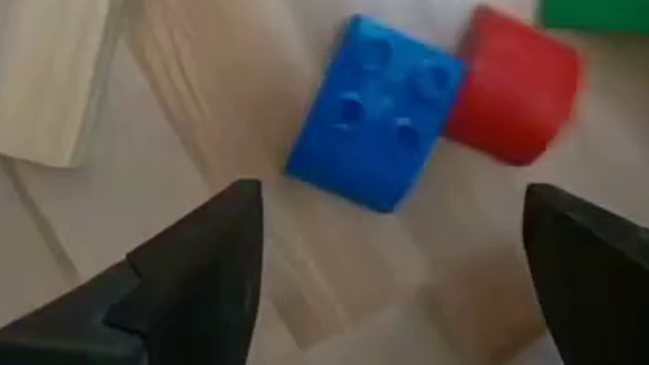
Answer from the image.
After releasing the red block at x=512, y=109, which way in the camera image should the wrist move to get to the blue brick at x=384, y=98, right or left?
left

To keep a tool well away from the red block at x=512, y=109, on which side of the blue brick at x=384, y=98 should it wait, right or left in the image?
left

